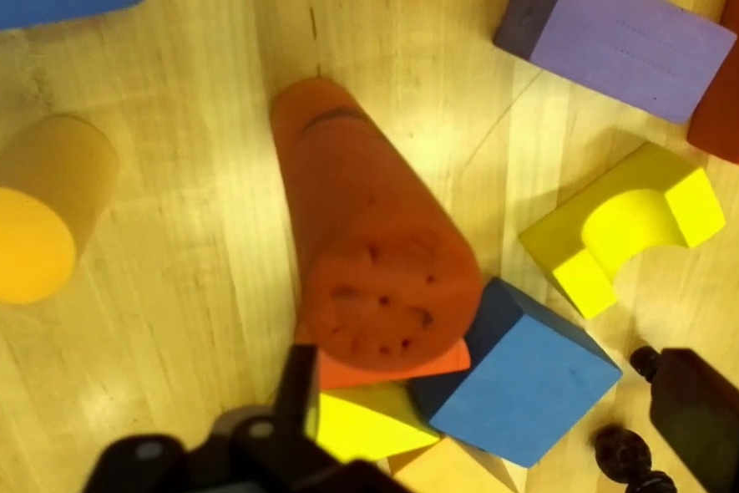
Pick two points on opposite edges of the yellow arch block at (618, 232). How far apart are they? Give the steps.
Actual size ≈ 7.7 cm
Edges: (552, 281), (704, 171)
Size in the image = √((704 − 552)² + (281 − 171)²) = 188 px
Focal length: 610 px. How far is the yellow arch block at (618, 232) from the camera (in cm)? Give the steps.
Distance from the camera = focal length × actual size ÷ size in the image = 610 × 7.7 ÷ 188 = 25.0 cm
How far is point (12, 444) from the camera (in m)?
0.304
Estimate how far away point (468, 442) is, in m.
0.310
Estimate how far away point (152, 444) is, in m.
0.106
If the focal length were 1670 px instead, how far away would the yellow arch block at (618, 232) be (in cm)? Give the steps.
Distance from the camera = focal length × actual size ÷ size in the image = 1670 × 7.7 ÷ 188 = 68.4 cm
